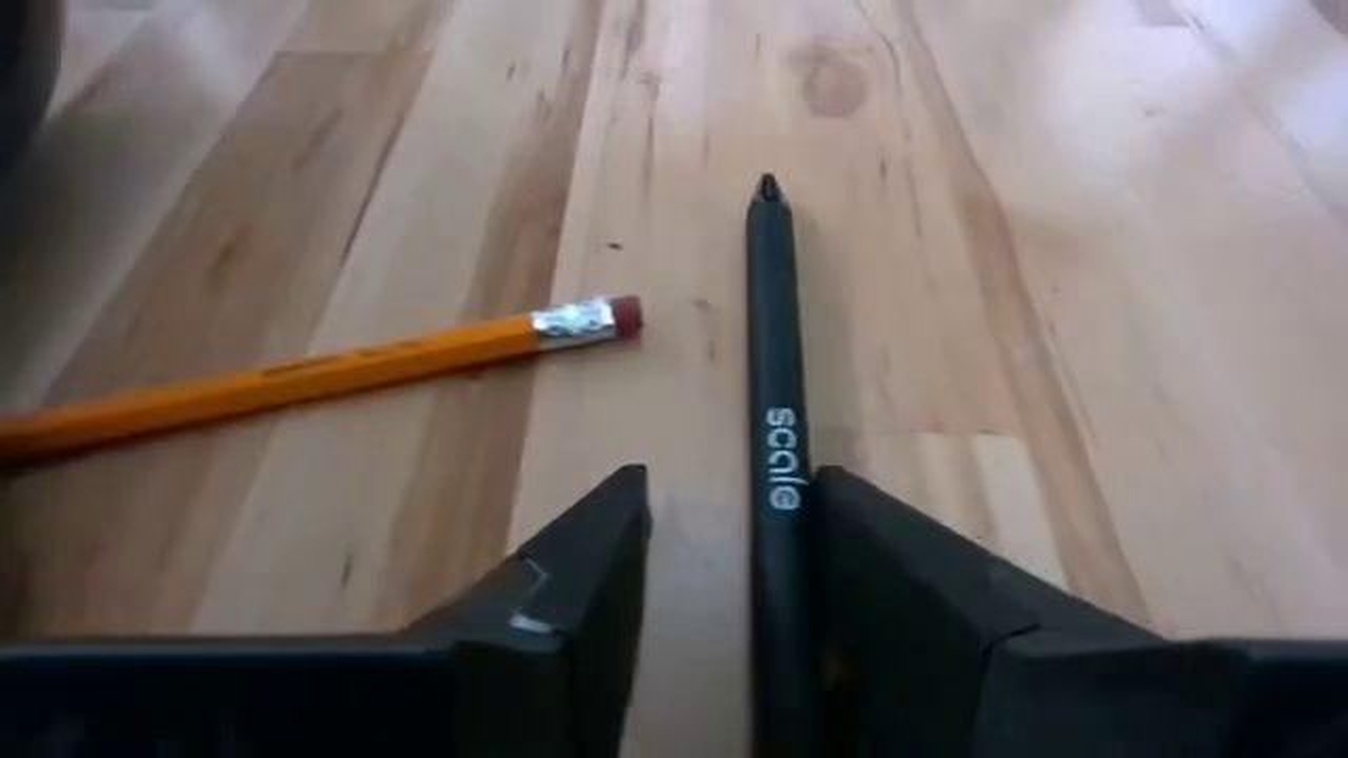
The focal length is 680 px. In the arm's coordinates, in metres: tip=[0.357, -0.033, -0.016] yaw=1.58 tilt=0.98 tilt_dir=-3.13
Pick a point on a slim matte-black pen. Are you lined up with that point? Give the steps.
Slim matte-black pen: pixel (780, 432)
Where the gripper would land, going straight down: (741, 503)
Offset right in the picture: about 0.006 m
Offset up in the picture: about 0.011 m
Picture right, in the arm's axes = (cos(yaw), sin(yaw)) = (cos(1.58), sin(1.58)) = (-0.009, 1.000)
Picture up, in the arm's axes = (-sin(yaw), cos(yaw)) = (-1.000, -0.009)
Move = offset right * picture right + offset up * picture up = 0.006 * (-0.009, 1.000) + 0.011 * (-1.000, -0.009) = (-0.011, 0.006) m
New position = tip + move = (0.357, -0.033) + (-0.011, 0.006) = (0.346, -0.027) m
Length of the move = sqrt((-0.011)^2 + 0.006^2) = 0.013 m
Lined up (within 0.02 m)? 0.013 < 0.02, so yes
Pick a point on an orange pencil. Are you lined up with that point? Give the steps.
Orange pencil: pixel (64, 430)
Where the gripper would land, going straight down: (741, 503)
Offset right in the picture: about -0.116 m
Offset up in the picture: about 0.011 m
Picture right, in the arm's axes = (cos(yaw), sin(yaw)) = (cos(1.58), sin(1.58)) = (-0.009, 1.000)
Picture up, in the arm's axes = (-sin(yaw), cos(yaw)) = (-1.000, -0.009)
Move = offset right * picture right + offset up * picture up = -0.116 * (-0.009, 1.000) + 0.011 * (-1.000, -0.009) = (-0.010, -0.116) m
New position = tip + move = (0.357, -0.033) + (-0.010, -0.116) = (0.347, -0.149) m
Length of the move = sqrt((-0.010)^2 + (-0.116)^2) = 0.116 m
Lined up (within 0.02 m)? 0.116 >= 0.02, so no
